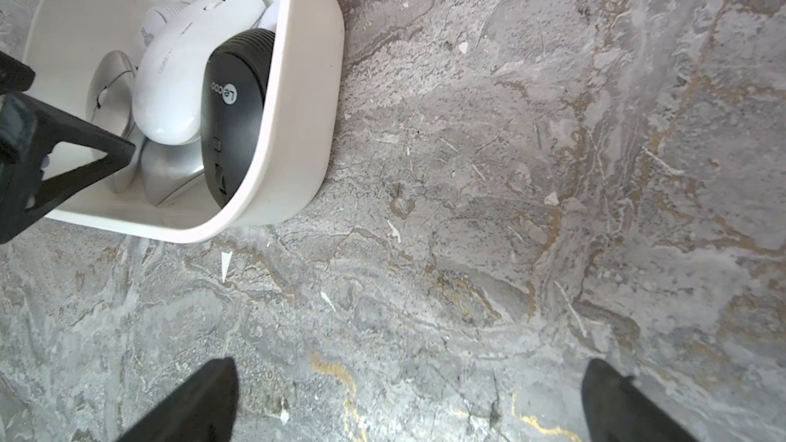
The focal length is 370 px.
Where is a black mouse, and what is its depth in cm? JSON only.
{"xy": [240, 62], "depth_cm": 18.0}
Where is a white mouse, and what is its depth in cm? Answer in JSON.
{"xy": [167, 96], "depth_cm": 21.2}
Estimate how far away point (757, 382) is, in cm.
13.3
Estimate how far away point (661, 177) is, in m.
0.155
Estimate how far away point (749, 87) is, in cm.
14.7
